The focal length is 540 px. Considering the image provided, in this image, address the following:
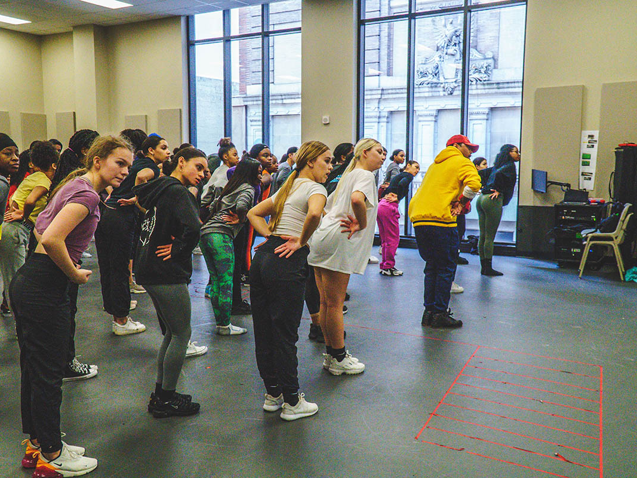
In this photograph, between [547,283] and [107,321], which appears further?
[547,283]

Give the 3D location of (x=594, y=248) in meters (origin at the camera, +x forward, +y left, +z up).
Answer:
(7.48, -3.79, -0.13)

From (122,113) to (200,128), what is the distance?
6.48ft

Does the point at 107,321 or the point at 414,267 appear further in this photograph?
the point at 414,267

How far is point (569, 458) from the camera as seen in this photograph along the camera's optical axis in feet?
8.53

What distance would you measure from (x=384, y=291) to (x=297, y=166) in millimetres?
3316

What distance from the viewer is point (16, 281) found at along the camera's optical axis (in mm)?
2290

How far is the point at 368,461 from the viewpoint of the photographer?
2.54 metres

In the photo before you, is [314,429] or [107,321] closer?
[314,429]

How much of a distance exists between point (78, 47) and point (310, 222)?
1151cm

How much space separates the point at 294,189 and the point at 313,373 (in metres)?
1.36

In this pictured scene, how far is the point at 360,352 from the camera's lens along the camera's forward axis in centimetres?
406

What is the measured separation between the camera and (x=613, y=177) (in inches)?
295

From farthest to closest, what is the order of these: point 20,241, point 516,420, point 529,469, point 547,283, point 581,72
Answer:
1. point 581,72
2. point 547,283
3. point 20,241
4. point 516,420
5. point 529,469

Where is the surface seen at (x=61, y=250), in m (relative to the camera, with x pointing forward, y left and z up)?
(2.19, 1.05, -0.05)

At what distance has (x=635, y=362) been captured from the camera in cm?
391

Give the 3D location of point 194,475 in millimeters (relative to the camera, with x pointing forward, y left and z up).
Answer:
(2405, 553, -1057)

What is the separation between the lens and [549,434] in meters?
2.83

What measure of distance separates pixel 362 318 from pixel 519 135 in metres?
5.43

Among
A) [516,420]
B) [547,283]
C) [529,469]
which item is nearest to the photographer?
[529,469]

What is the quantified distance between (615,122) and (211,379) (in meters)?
6.80

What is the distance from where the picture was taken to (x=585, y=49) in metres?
7.75

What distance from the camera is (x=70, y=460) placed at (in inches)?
94.2
